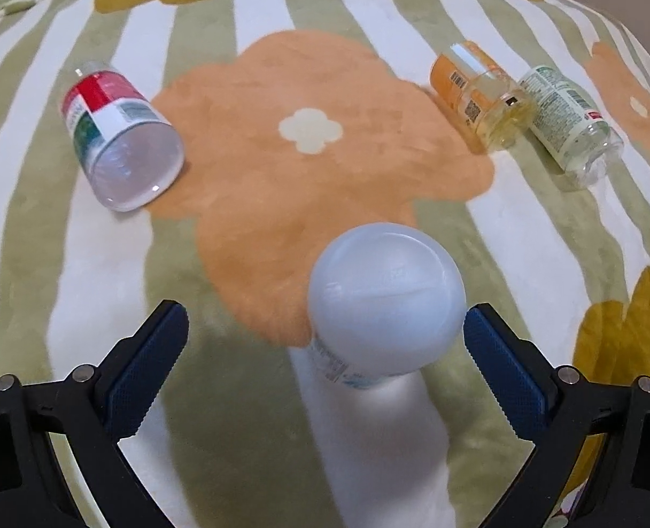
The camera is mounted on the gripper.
Say how far the spot at [542, 335] is from the red-and-green labelled cup at [122, 144]. In mm, please. Digits only. Answer: 297
Compute the depth of the orange-labelled cup in camera coordinates. In mm, please. Digits only. Answer: 222
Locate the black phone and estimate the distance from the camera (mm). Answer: Not visible
Is the spot at [456, 377] nearer than 400 mm to the camera or not? Answer: Yes
What's the distance to the spot at [298, 338] from the camera position, in mm? Digits only. Answer: 180
